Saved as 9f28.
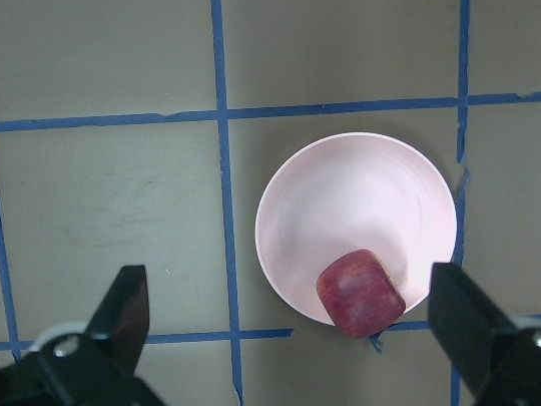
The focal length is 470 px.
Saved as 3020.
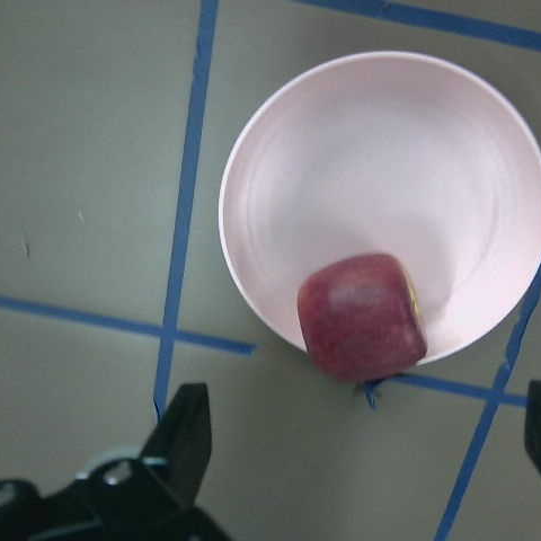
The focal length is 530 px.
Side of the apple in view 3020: right.
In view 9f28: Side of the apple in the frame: right.
